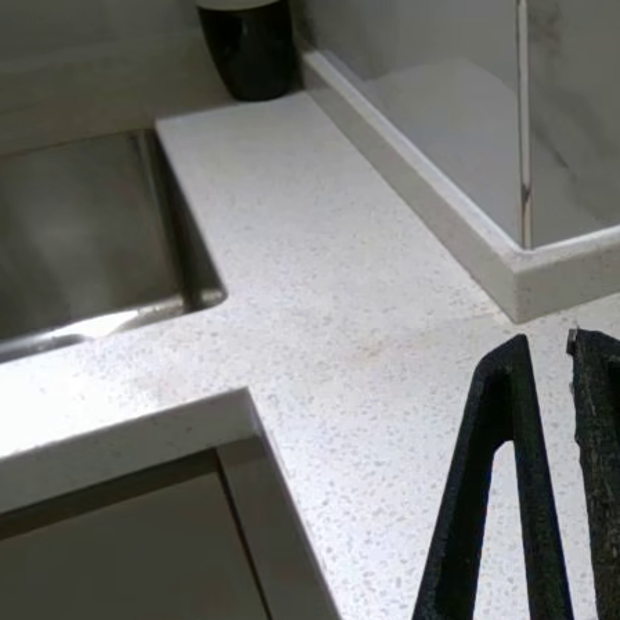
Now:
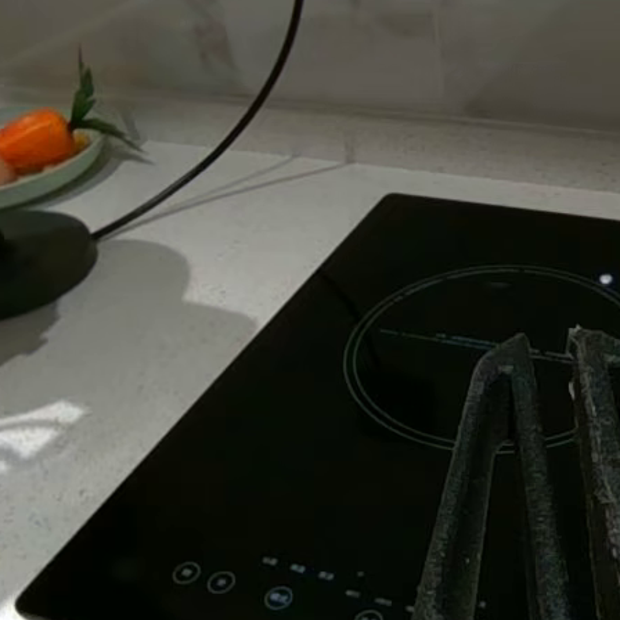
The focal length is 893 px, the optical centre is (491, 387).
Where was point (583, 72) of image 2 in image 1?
out of view
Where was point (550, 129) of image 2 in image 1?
out of view
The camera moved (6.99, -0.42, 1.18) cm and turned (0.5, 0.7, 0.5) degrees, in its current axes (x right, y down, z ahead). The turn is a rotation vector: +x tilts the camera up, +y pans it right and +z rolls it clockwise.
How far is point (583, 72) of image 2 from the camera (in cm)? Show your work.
Match in image 1: out of view, so can't triangulate
Depth by eye ≈ 66.6 cm
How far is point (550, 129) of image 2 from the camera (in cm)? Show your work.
Match in image 1: out of view, so can't triangulate
Depth by eye ≈ 70.1 cm
